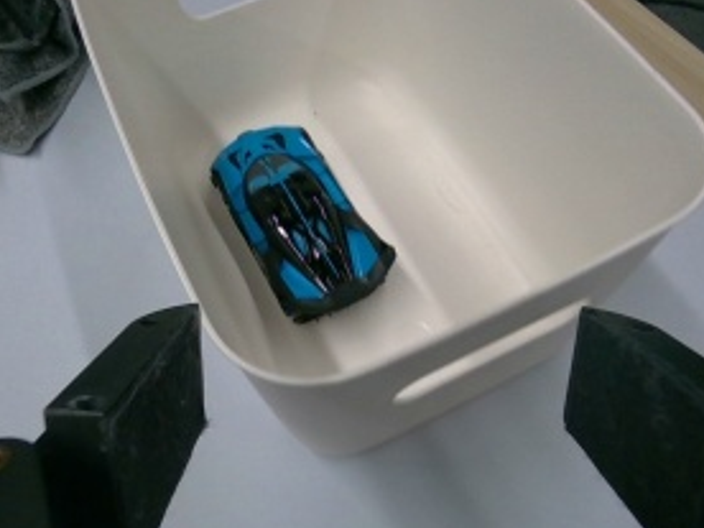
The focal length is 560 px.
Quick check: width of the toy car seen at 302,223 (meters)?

0.06 meters, roughly.

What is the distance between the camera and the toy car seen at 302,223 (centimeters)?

31 centimeters, roughly.

